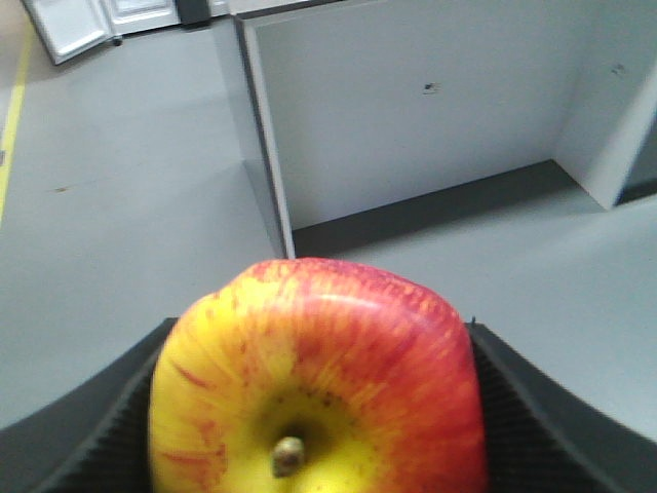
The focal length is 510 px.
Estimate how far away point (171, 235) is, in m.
1.838
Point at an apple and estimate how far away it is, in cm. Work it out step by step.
Pixel: (320, 375)
Edges: (153, 375), (475, 375)
Apparent span = 475 - 153 = 322 px
Actual span ≈ 6.3 cm
Depth = focal length * actual span / apparent span = 510 * 6.3 / 322 = 10.0 cm
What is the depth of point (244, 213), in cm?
189.1
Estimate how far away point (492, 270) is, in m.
1.618
